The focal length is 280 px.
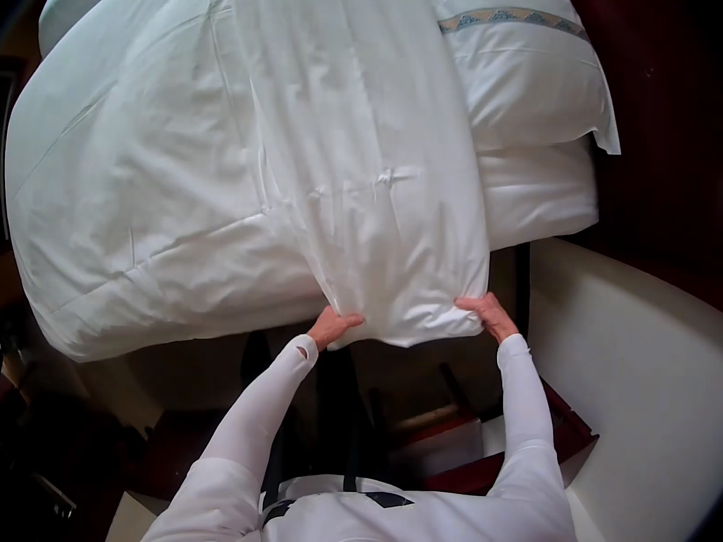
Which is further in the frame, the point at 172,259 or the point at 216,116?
the point at 172,259

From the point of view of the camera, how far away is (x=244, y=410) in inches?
11.72

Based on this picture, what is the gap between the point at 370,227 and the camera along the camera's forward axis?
0.47m

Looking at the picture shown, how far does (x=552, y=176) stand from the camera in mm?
505

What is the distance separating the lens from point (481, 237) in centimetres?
48.5

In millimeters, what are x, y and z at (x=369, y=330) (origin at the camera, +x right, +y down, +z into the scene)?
(18, 129, 595)

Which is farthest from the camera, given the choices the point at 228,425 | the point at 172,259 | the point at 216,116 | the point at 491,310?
the point at 491,310

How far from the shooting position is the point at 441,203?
46.3 cm

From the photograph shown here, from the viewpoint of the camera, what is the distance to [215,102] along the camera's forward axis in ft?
1.20

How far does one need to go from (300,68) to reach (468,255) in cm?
45.0

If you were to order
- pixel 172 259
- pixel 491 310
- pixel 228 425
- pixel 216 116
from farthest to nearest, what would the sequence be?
1. pixel 491 310
2. pixel 172 259
3. pixel 216 116
4. pixel 228 425

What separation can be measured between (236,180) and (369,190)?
0.23m

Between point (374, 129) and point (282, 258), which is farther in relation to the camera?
point (282, 258)

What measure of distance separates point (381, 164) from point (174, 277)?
0.44 meters

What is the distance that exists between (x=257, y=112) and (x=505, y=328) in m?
0.59

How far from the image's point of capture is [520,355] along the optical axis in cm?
41.2

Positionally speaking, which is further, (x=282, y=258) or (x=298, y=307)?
(x=298, y=307)

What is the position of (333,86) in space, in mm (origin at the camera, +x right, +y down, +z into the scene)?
(-46, -308, 388)

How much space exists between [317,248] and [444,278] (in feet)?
0.80

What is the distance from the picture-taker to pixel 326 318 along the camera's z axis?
52.3 cm

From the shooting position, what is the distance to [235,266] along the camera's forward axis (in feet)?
1.57

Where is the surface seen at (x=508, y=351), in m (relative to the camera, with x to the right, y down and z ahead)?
(0.262, 0.144, 0.431)

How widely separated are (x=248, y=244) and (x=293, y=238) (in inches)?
3.24
